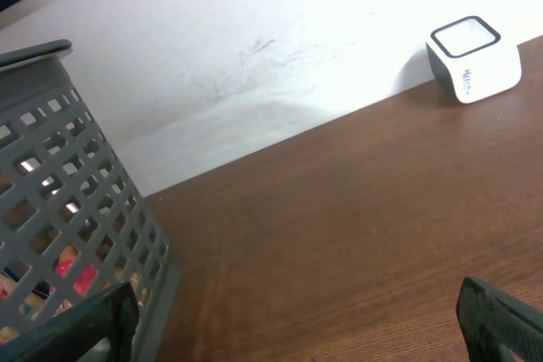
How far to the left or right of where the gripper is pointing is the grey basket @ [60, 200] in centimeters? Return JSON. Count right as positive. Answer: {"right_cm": -21.1}
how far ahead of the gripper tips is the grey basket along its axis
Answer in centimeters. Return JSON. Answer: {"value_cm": 17.7}
